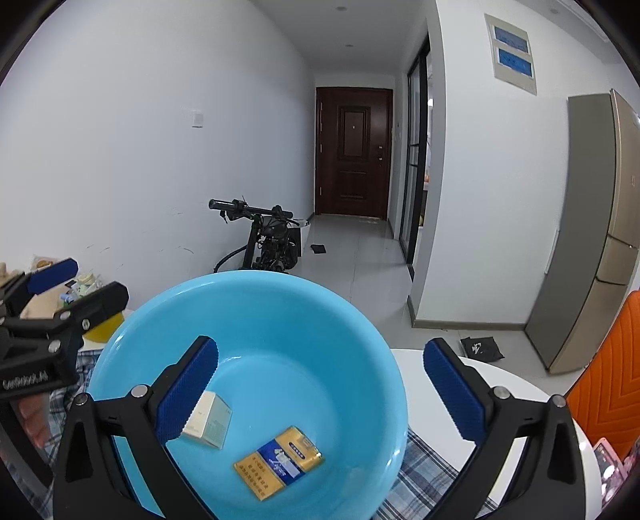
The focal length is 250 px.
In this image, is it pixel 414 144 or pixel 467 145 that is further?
pixel 414 144

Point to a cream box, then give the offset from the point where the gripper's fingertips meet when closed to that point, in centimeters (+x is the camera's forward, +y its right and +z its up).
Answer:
[210, 420], offset (6.7, -11.1, -11.7)

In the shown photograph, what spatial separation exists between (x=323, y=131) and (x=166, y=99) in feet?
9.919

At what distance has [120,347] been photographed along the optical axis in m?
0.192

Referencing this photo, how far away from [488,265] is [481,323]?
0.445 meters

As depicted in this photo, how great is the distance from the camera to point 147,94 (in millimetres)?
598

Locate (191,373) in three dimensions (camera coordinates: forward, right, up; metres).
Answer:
(0.082, -0.050, -0.041)

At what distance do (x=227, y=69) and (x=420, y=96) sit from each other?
1611 mm

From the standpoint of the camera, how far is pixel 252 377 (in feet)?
0.928

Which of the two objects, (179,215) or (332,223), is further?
(332,223)

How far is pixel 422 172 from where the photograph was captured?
1.998 m

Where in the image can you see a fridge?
(592, 224)

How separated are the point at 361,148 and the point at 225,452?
3765 millimetres

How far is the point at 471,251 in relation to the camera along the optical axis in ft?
4.039

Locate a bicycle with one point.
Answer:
(264, 244)

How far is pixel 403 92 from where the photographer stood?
2.269m

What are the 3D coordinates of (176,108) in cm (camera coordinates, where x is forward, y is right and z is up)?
(78.8, -63.7, 71.7)

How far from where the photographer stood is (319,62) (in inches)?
98.90

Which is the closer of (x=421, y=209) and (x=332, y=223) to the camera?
(x=421, y=209)

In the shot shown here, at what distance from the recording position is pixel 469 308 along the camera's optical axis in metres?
1.392
